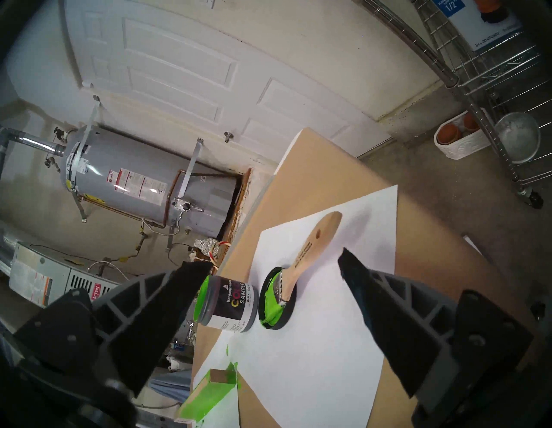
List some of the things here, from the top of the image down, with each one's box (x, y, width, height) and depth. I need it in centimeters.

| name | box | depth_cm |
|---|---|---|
| white door | [65, 0, 324, 161] | 106.5 |
| white plastic planter | [434, 108, 58, 52] | 70.6 |
| terracotta pot | [463, 112, 17, 21] | 69.7 |
| terracotta pot | [437, 123, 24, 22] | 79.0 |
| gray water heater | [60, 126, 177, 111] | 150.2 |
| white paper sheet | [205, 186, 192, 242] | 14.9 |
| wooden handle paintbrush | [273, 211, 69, 95] | 14.8 |
| paint sample jar | [194, 276, 64, 56] | 27.3 |
| green painted wood block | [175, 364, 62, 59] | 25.6 |

